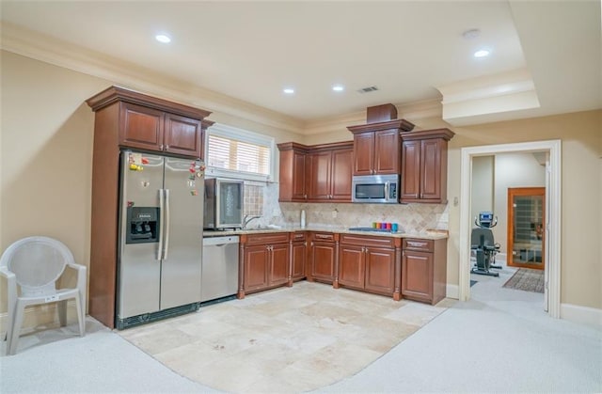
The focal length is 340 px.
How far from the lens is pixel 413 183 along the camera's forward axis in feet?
16.7

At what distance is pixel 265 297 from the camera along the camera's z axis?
15.7 ft

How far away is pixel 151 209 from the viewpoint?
3645mm

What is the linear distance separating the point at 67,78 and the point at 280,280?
3.77m

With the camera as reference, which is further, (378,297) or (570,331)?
(378,297)

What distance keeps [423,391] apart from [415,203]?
11.0 feet

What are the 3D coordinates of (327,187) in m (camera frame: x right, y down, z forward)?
(0.48, -0.17, 6.15)

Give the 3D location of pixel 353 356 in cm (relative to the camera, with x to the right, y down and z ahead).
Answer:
(45, 138, 293)

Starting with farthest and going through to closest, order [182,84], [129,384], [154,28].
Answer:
[182,84] → [154,28] → [129,384]

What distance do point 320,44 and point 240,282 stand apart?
3.17m

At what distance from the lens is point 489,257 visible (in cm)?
711

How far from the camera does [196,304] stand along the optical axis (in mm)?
4070

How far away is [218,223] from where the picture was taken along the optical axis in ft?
15.4

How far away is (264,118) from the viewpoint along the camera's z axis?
596 cm

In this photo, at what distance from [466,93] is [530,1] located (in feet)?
8.52

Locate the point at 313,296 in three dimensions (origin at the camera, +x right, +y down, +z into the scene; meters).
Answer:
(0.18, 1.43, 4.89)

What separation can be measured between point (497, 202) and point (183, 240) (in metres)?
8.19

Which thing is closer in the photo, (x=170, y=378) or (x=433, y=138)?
(x=170, y=378)

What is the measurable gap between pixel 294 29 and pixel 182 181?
6.66 ft

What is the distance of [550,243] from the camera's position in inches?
169

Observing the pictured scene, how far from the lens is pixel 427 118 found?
5.31m

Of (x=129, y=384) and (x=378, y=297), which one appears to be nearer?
(x=129, y=384)

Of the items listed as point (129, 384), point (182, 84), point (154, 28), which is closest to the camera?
point (129, 384)
